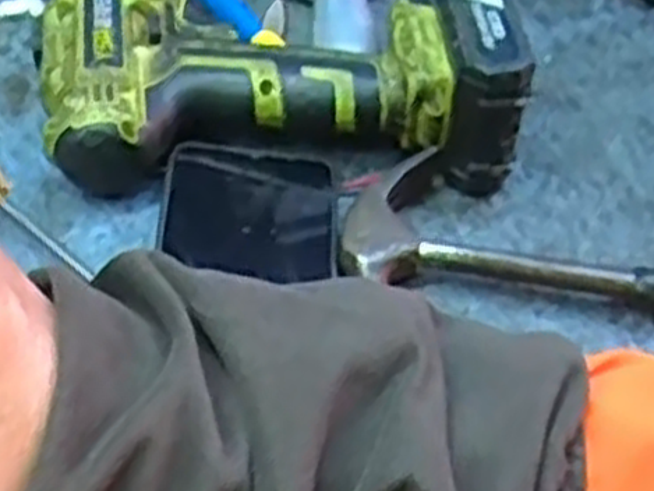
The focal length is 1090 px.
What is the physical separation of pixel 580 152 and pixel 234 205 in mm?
178

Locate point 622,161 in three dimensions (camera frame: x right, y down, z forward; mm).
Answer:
(144, -41, 544)

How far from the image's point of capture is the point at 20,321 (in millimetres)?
273

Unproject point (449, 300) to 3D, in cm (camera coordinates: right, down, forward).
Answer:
(5.3, 2.4, 47.8)

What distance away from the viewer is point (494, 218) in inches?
20.09

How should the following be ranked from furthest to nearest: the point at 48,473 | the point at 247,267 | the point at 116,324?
1. the point at 247,267
2. the point at 116,324
3. the point at 48,473

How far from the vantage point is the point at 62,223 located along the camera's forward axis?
0.481 meters

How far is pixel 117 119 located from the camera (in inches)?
18.09

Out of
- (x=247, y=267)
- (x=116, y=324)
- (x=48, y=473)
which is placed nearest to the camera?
(x=48, y=473)

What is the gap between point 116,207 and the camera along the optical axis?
49.0 cm

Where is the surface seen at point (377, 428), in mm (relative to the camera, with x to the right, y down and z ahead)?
(14, 51, 309)

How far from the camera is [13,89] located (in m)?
0.534

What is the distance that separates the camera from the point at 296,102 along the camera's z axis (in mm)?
487

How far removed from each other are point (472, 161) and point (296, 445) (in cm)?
23.6

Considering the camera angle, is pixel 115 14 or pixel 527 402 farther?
pixel 115 14

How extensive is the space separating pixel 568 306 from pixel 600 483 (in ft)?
0.529

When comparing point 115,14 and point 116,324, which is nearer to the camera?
point 116,324

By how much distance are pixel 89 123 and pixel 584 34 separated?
0.307 meters

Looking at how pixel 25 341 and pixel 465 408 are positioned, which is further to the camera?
pixel 465 408

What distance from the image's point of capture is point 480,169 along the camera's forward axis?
1.654 feet

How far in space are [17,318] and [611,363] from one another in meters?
0.194

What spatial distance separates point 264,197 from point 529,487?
0.208 metres

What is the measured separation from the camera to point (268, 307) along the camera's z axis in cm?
31.9
